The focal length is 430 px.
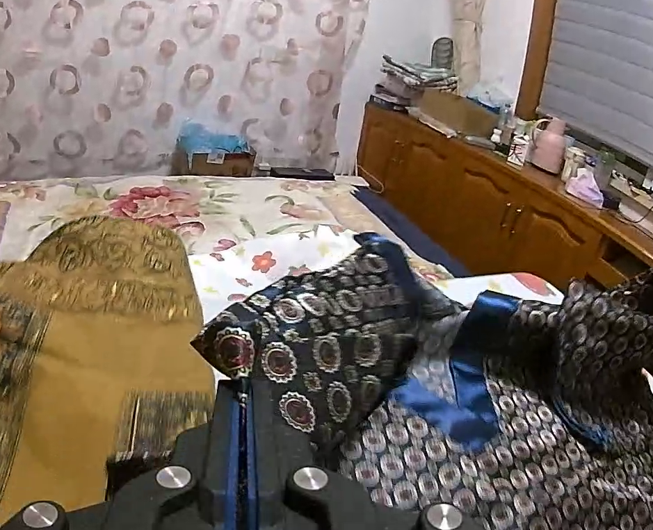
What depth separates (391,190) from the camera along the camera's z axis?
2.099 meters

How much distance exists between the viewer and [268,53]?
1.805 meters

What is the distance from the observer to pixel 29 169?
5.100 feet

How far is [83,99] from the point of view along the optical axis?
5.044 feet

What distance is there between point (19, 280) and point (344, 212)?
43.67 inches

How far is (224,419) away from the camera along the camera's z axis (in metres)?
0.094

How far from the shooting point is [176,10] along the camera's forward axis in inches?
60.44

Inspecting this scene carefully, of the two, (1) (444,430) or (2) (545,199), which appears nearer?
(1) (444,430)

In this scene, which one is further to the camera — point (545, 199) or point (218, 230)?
point (545, 199)

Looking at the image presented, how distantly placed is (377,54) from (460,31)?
1.497 feet

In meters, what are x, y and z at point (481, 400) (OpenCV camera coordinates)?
(0.124, 0.101, 0.308)

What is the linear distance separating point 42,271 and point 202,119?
1.755 meters

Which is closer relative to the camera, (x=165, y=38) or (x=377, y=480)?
(x=377, y=480)

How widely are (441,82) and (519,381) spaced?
75.21 inches

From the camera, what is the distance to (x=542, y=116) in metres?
1.695

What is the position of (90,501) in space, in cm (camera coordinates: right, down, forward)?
(-9.7, 10.2, 14.3)

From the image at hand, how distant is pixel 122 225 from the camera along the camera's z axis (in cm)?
31.3

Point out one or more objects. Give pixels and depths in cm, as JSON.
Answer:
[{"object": "gold-brown cloth", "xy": [87, 324], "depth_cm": 22.9}]
